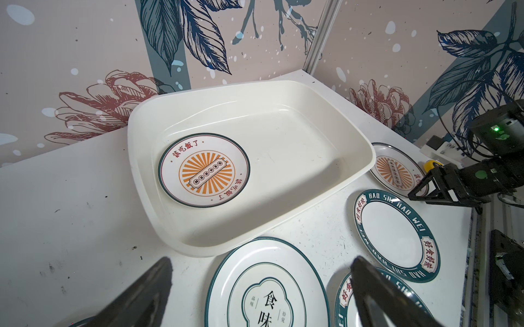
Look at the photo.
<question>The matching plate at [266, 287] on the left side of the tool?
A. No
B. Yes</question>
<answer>A</answer>
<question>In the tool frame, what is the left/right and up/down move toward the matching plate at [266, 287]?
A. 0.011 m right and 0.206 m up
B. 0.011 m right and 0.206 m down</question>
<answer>B</answer>
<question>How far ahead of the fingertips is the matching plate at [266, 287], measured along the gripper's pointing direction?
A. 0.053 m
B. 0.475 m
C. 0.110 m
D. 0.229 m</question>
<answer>C</answer>
